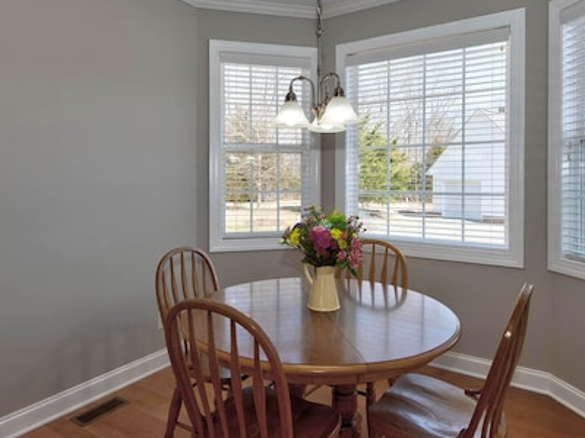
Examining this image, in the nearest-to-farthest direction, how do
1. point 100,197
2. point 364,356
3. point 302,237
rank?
point 364,356
point 302,237
point 100,197

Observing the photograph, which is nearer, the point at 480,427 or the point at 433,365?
the point at 480,427

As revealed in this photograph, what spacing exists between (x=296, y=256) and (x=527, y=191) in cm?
174

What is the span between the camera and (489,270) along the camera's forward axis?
9.41 feet

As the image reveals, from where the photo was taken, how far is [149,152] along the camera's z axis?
3007 millimetres

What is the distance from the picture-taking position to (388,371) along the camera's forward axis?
1.43 m

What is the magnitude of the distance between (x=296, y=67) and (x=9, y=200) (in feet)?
7.24

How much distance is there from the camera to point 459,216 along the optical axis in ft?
9.76

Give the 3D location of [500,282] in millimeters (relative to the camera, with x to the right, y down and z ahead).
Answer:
(1370, 408, 2833)

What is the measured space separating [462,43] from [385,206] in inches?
50.3

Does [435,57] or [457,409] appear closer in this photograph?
[457,409]

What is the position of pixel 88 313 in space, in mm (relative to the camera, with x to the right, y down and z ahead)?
(-1235, 562, 2722)

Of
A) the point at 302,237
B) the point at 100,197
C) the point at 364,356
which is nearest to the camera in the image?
the point at 364,356

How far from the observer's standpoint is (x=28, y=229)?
7.80 feet

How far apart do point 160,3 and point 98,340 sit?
7.57ft

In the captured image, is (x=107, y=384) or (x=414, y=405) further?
(x=107, y=384)

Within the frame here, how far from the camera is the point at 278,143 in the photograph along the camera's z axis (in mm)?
3470

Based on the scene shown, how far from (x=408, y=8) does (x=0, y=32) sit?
2.56m

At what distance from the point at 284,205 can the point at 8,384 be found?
6.80 ft

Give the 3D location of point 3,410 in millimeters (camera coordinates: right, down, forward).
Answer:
(-1480, 978, 2352)

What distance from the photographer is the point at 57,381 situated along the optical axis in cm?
258

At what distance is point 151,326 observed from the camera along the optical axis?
312cm

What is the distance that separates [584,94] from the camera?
2.36m
